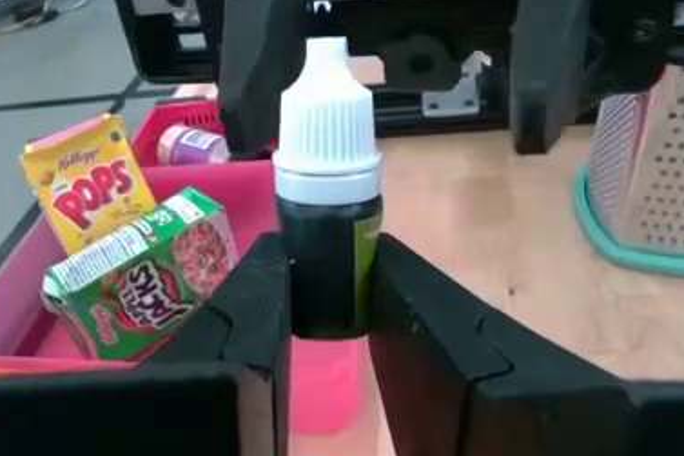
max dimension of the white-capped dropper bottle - 49 millimetres
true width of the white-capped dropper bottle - 17 millimetres
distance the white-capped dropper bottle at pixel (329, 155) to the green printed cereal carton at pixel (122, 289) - 317 millimetres
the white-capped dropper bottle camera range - 91 millimetres
